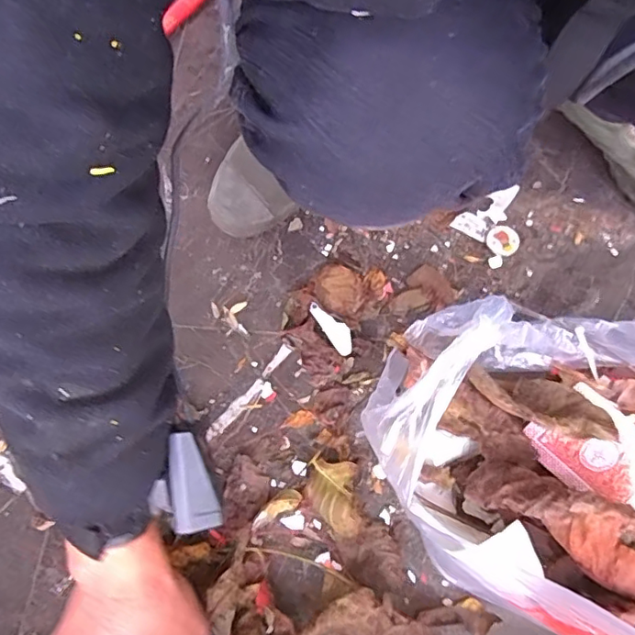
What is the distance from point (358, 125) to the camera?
22.7 centimetres

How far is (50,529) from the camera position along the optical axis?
19.29 inches

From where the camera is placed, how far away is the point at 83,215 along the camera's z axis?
257mm

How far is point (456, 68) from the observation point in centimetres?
21.5

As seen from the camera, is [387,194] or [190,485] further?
[190,485]

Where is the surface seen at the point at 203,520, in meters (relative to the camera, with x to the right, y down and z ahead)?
(-0.075, 0.133, 0.366)

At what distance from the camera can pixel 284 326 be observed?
0.555m

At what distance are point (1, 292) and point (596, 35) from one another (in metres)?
0.364

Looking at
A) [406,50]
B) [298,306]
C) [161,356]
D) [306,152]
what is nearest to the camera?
[406,50]

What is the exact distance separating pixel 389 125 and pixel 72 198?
0.470ft

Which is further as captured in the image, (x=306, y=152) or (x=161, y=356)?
(x=161, y=356)

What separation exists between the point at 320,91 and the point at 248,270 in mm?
376

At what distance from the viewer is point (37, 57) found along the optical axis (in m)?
0.201

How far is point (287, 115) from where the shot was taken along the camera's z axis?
0.243 m

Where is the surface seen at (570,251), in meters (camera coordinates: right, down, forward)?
(0.265, -0.069, 0.585)

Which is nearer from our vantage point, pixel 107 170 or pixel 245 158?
pixel 107 170

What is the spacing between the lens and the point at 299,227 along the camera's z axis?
24.12 inches

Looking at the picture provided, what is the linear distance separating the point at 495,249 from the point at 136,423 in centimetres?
41.4

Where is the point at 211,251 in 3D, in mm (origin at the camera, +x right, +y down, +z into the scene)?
(-115, -71, 605)

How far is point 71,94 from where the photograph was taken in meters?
0.216

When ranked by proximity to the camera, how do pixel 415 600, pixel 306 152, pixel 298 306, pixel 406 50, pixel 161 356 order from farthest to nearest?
1. pixel 298 306
2. pixel 415 600
3. pixel 161 356
4. pixel 306 152
5. pixel 406 50

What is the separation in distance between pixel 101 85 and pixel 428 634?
0.405m

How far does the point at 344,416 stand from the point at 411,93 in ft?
1.145
